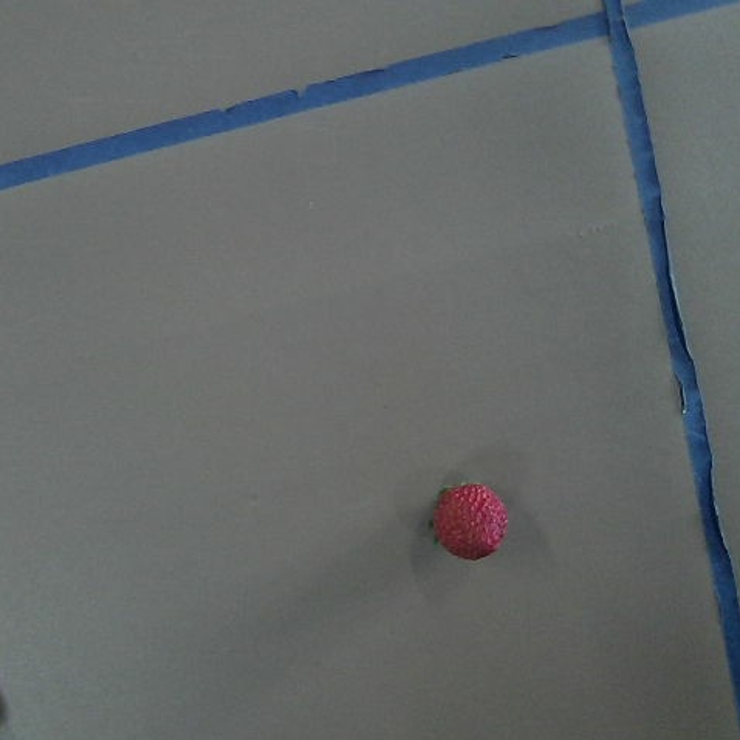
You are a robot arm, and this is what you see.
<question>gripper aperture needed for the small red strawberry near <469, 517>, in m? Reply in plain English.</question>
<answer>Something like 0.028 m.</answer>
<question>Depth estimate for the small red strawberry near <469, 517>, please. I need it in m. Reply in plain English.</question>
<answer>It's roughly 0.291 m from the lens.</answer>
